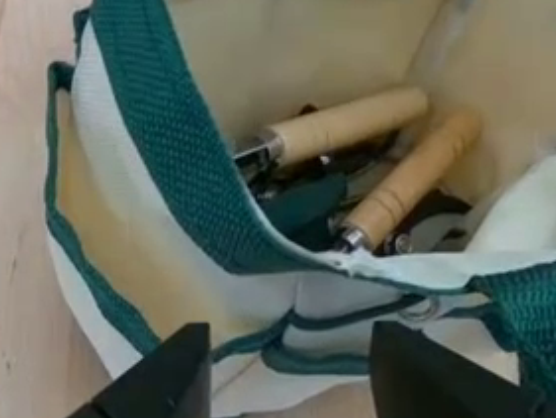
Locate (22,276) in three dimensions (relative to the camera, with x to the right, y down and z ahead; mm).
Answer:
(-99, 26, 241)

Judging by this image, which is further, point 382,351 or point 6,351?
point 6,351

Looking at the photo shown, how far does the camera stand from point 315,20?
22.6 cm

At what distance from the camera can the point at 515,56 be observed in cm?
24.8

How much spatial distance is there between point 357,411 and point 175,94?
0.17 metres

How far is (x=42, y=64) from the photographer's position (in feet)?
0.98

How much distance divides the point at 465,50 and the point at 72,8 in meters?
0.20

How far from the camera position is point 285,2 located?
0.21 meters

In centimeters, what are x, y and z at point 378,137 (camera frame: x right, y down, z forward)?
(4.0, -2.8, 26.4)

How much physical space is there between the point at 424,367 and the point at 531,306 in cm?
5.3

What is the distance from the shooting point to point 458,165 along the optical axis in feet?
0.90

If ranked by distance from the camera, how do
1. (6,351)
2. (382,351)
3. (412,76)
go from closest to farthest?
(382,351)
(6,351)
(412,76)

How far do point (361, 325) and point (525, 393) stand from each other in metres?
0.06

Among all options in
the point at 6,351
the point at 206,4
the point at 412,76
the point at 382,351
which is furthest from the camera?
the point at 412,76

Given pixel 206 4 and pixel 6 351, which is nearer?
pixel 206 4

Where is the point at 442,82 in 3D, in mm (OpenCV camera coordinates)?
(66, -51, 268)

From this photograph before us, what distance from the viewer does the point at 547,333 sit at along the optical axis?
130 mm

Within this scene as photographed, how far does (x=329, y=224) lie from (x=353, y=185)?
0.02 m

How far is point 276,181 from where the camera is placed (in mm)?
241

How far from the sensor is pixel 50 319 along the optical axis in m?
0.23

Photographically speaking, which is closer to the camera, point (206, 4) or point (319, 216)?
point (206, 4)

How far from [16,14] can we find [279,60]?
6.28 inches

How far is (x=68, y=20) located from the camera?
0.32m
